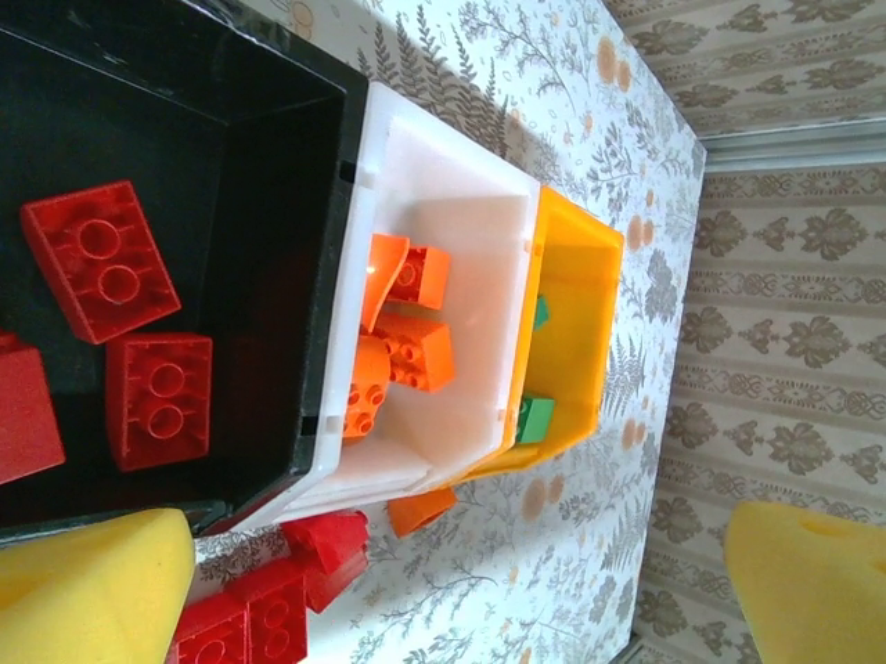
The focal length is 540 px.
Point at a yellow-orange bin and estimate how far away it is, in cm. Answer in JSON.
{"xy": [576, 249], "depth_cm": 37.7}
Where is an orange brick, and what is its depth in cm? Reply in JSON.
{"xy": [420, 345], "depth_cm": 27.2}
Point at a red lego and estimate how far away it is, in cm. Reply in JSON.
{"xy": [90, 241], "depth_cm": 17.7}
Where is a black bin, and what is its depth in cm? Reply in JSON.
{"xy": [198, 103], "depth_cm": 21.0}
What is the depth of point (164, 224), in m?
0.214
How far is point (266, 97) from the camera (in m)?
0.193
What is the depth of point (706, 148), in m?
0.770
